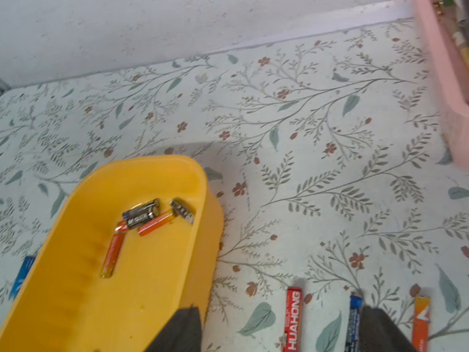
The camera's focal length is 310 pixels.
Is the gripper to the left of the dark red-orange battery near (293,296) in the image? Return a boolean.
true
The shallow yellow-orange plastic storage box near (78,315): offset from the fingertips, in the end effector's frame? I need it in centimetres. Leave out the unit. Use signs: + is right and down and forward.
-20.4, 18.5, 14.2
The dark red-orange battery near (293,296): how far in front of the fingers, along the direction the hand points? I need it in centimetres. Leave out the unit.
11.3
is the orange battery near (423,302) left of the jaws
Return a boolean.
false
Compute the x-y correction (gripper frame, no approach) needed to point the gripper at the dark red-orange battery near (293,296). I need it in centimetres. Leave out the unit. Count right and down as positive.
1.0, 12.3
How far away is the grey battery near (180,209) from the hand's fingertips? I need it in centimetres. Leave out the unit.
26.5
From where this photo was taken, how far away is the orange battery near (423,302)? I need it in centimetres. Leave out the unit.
22.5
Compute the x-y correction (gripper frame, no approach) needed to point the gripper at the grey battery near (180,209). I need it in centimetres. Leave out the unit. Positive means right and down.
-11.0, 11.4
